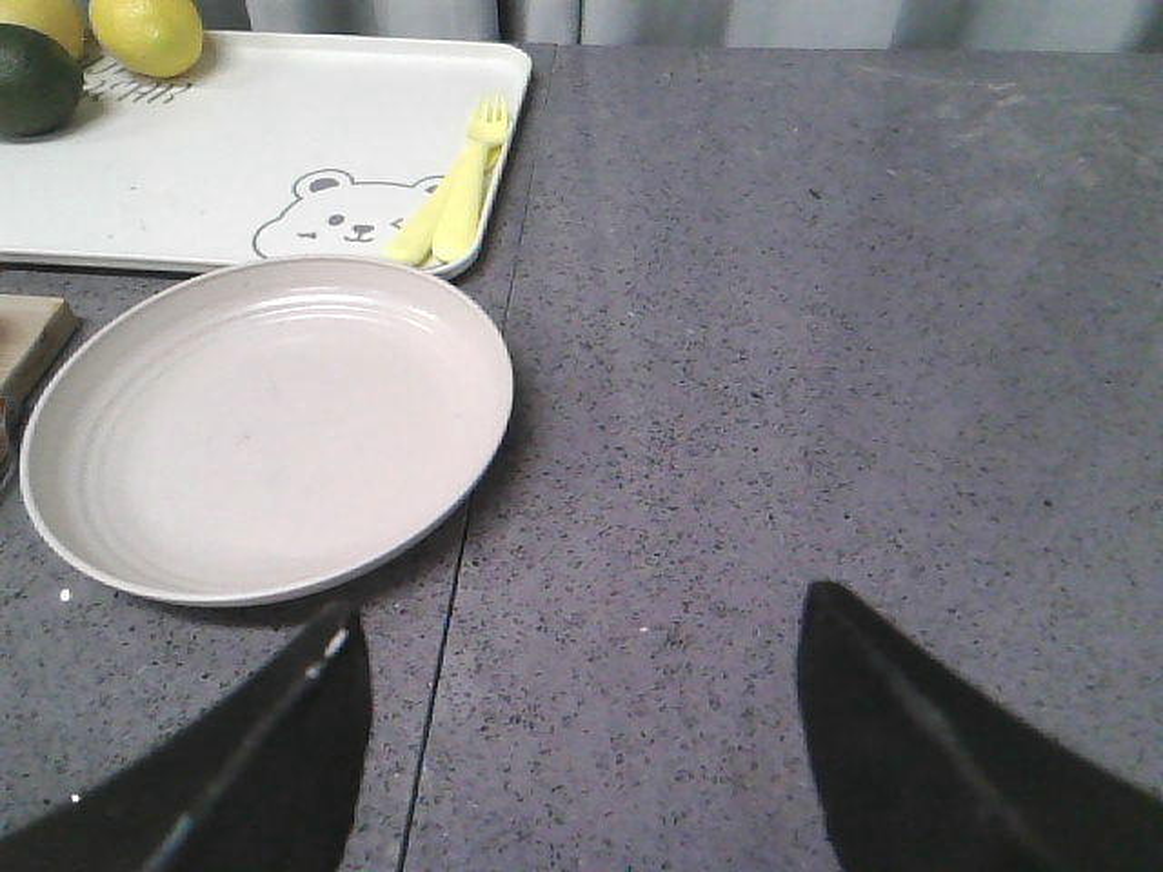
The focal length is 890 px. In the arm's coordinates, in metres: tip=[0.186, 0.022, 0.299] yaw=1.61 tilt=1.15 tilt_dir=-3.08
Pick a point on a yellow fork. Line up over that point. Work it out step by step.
Yellow fork: at (455, 180)
Going straight down, the gripper lands: below the picture
Offset right in the picture ≈ -0.082 m
Offset up in the picture ≈ 0.408 m
Picture right, in the arm's axes = (cos(yaw), sin(yaw)) = (cos(1.61), sin(1.61)) = (-0.039, 0.999)
Picture up, in the arm's axes = (-sin(yaw), cos(yaw)) = (-0.999, -0.039)
Move = offset right * picture right + offset up * picture up = -0.082 * (-0.039, 0.999) + 0.408 * (-0.999, -0.039) = (-0.404, -0.098) m
Target = tip + move = (0.186, 0.022) + (-0.404, -0.098) = (-0.218, -0.076) m
Distance to move = sqrt((-0.404)^2 + (-0.098)^2) = 0.416 m
Lined up already (within 0.02 m)? 0.416 >= 0.02, so no
